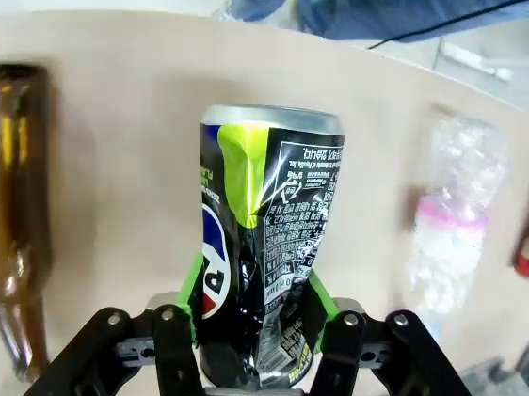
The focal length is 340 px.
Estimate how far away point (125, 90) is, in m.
0.17
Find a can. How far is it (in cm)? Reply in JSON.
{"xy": [270, 234], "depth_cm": 10.4}
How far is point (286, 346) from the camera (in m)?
0.12
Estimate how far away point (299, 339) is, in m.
0.12
